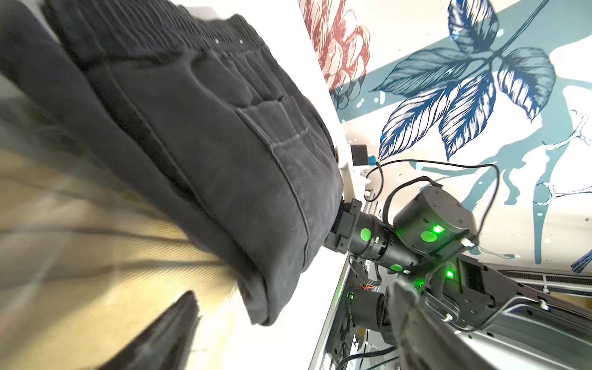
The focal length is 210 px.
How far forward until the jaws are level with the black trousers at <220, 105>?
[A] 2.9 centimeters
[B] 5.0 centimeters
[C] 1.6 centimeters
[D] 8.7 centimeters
D
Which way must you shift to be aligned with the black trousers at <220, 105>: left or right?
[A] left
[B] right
A
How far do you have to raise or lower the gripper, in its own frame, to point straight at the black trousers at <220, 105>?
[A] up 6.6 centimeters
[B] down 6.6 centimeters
A
